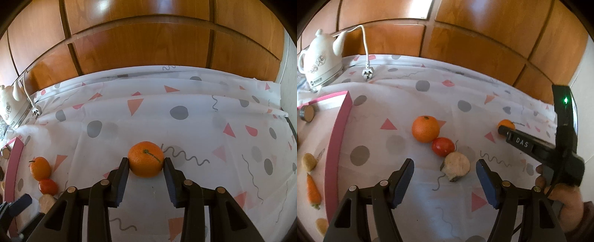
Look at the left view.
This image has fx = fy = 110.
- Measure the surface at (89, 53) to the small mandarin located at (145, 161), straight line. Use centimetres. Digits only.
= 31.6
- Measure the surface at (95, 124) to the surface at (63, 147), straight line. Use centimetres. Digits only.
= 7.3
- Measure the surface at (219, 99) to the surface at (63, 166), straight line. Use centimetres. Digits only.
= 27.2
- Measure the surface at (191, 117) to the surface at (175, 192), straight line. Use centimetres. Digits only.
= 13.0
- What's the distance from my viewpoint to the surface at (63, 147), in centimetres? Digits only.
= 15.6
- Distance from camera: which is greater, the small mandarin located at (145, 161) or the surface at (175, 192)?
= small mandarin located at (145, 161)
